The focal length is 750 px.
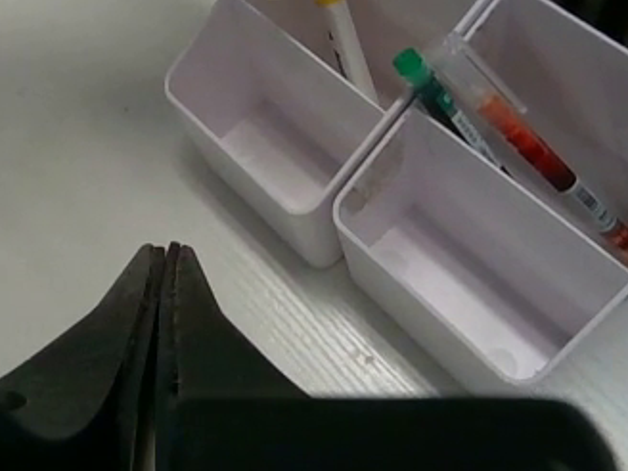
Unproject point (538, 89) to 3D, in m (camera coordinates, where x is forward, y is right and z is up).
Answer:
(0.300, 0.085, 0.057)

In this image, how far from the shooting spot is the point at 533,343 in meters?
0.335

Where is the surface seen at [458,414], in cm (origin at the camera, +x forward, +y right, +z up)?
(3.5, 0.6, -0.8)

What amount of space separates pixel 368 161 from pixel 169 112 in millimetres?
157

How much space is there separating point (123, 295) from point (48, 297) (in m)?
0.279

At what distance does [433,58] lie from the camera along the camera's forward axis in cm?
27.0

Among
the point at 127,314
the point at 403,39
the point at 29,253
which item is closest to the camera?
the point at 127,314

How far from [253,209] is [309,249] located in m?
0.047

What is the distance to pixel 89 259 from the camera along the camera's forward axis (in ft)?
1.227

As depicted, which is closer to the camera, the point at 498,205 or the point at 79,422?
the point at 79,422

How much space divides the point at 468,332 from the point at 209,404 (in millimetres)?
315

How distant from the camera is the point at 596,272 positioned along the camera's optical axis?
267 mm

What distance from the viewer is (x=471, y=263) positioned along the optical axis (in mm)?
348

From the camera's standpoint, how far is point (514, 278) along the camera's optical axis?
1.085 ft

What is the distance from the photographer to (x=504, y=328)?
33.8 cm

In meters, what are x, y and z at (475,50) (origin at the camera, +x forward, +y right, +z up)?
(0.281, 0.058, 0.068)

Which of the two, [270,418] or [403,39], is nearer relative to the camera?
[270,418]

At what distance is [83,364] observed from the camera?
85 mm

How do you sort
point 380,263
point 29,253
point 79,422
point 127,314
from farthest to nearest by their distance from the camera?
point 29,253, point 380,263, point 127,314, point 79,422

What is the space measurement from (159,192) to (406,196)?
127 mm

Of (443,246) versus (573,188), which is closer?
(573,188)

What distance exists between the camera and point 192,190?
382mm
